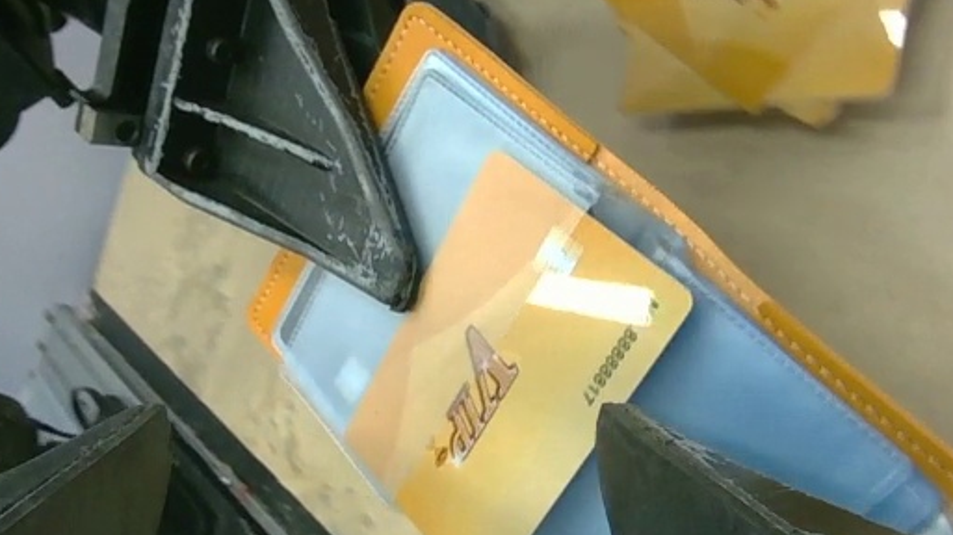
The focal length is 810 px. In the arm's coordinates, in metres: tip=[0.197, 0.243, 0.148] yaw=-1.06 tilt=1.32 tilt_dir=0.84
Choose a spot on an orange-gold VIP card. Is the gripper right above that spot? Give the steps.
Orange-gold VIP card: pixel (534, 335)
Spot straight below the gripper: (501, 445)
Error right in the image ~ 0.014 m
Error up in the image ~ 0.019 m
Image right, in the arm's axes = (cos(yaw), sin(yaw)) = (cos(-1.06), sin(-1.06)) = (0.489, -0.872)
Image up, in the arm's axes = (-sin(yaw), cos(yaw)) = (0.872, 0.489)
Move = error right * image right + error up * image up = 0.014 * (0.489, -0.872) + 0.019 * (0.872, 0.489) = (0.023, -0.003) m
Goal = tip + move = (0.197, 0.243) + (0.023, -0.003) = (0.220, 0.240) m
Distance to move = sqrt(0.023**2 + (-0.003)**2) = 0.023 m
Lined up (within 0.02 m)? 0.023 >= 0.02, so no
